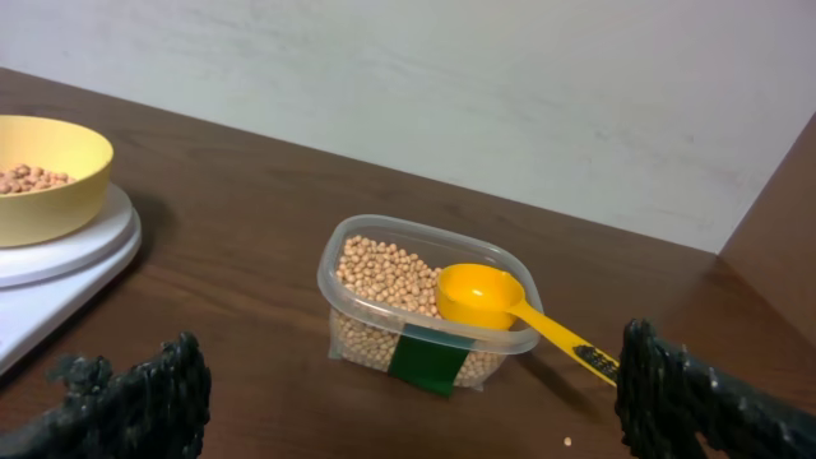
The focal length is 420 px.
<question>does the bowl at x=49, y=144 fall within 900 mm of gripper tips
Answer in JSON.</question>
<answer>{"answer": true}</answer>
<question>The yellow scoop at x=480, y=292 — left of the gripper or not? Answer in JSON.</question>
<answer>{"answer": false}</answer>
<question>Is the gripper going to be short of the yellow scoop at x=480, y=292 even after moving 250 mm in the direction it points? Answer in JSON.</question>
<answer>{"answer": false}</answer>
